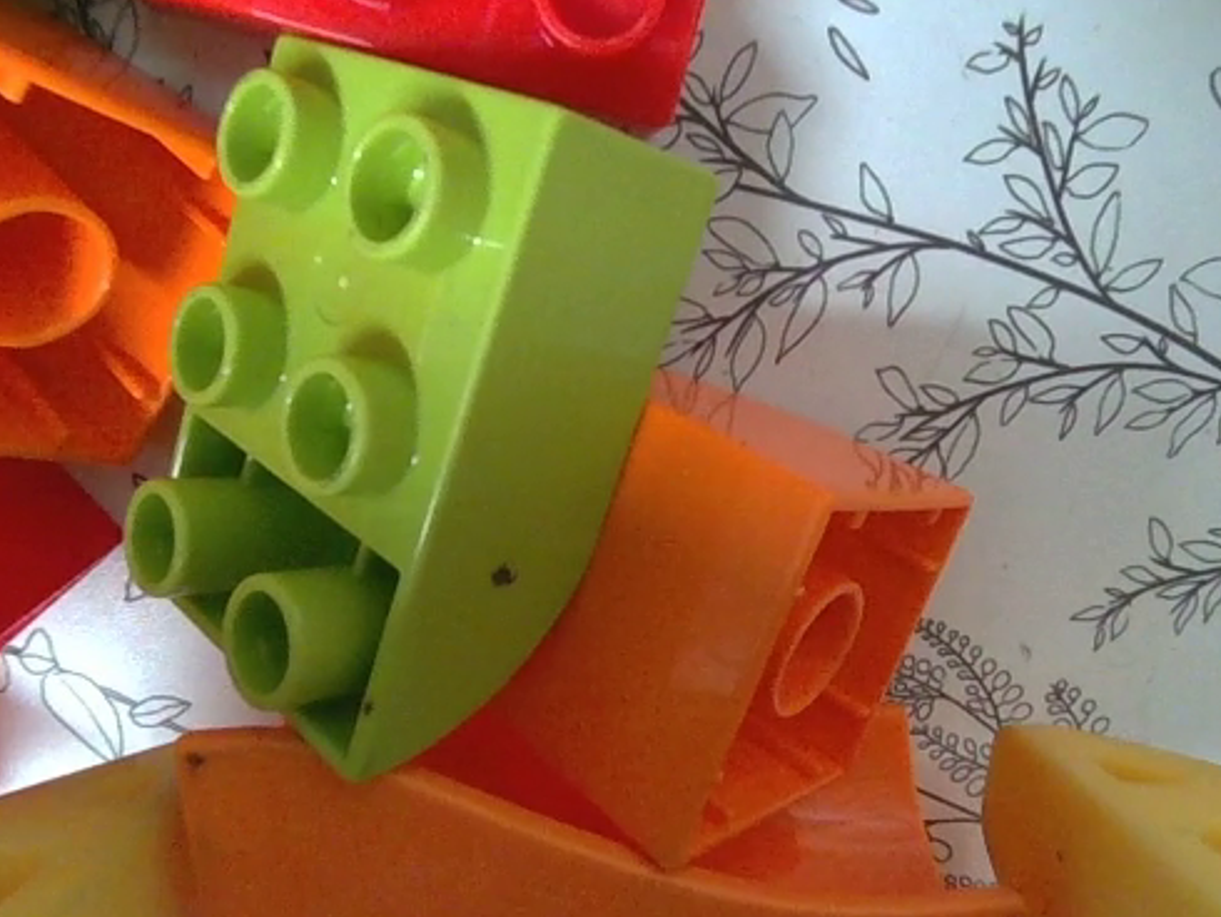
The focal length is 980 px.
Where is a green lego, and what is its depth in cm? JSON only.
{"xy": [439, 409], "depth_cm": 6.2}
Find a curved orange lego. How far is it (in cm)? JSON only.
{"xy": [564, 883], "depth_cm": 7.2}
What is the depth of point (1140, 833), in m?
0.069
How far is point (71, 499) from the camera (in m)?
0.093
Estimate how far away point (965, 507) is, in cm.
8.5
